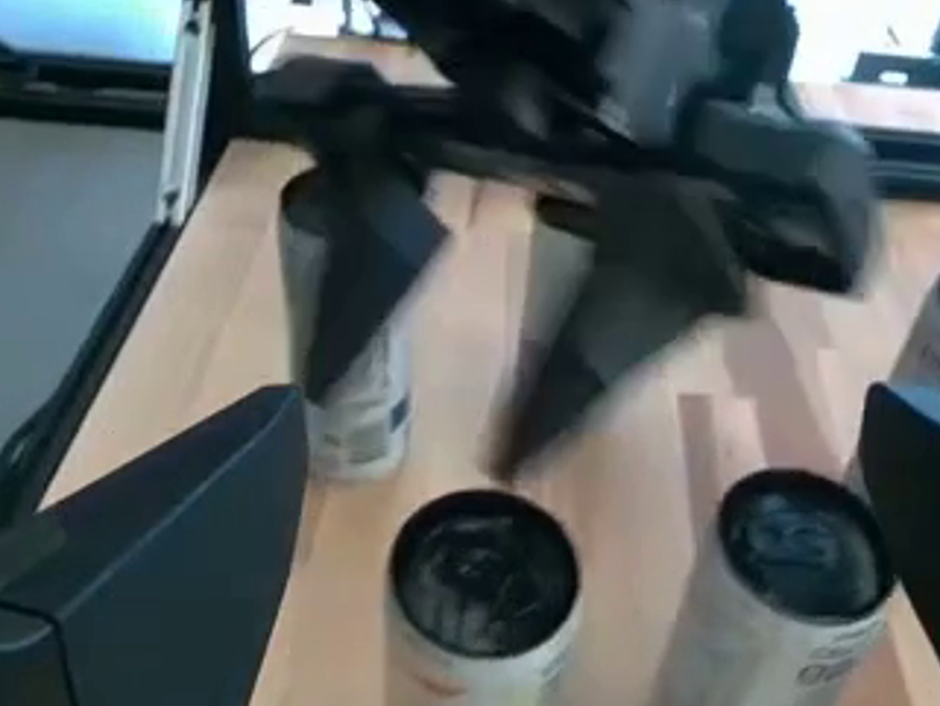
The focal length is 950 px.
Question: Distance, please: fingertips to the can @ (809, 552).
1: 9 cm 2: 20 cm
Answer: 2

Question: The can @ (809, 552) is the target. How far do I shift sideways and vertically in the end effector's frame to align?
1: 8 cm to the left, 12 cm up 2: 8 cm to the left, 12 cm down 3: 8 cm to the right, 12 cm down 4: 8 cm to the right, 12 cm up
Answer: 3

